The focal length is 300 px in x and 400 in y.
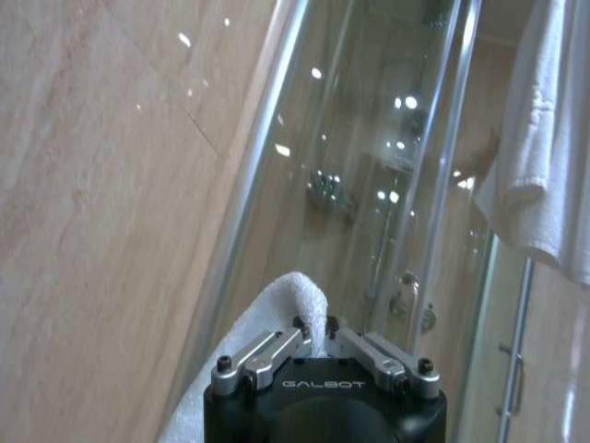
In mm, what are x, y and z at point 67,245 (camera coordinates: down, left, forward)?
(19, 262, 336)

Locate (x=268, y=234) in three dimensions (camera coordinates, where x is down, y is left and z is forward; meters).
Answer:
(0.018, 0.070, 0.670)

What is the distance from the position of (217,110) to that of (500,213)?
27.33 inches

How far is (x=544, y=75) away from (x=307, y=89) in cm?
53.4

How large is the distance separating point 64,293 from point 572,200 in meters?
0.899

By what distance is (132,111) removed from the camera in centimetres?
37.9

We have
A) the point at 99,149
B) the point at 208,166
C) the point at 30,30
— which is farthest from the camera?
the point at 208,166

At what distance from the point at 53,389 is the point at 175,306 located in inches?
8.48

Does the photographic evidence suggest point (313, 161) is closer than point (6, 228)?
No

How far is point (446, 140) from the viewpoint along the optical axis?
675 millimetres

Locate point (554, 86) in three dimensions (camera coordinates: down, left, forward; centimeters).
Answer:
(-22.9, -56.5, 67.0)

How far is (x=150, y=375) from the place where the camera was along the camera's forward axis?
0.534 m

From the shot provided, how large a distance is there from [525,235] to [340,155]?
42.7 cm

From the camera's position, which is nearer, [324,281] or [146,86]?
[146,86]

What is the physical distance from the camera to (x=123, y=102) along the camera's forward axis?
365 mm

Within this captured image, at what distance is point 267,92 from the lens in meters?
0.719

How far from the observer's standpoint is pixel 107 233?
0.382 metres

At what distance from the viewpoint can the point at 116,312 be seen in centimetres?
42.6

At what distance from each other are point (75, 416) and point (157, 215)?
22.6 cm

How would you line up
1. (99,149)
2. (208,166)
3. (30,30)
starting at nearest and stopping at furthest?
(30,30)
(99,149)
(208,166)

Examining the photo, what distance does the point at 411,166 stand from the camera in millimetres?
658

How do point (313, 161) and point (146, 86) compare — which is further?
point (313, 161)

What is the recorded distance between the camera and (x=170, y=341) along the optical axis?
571 mm
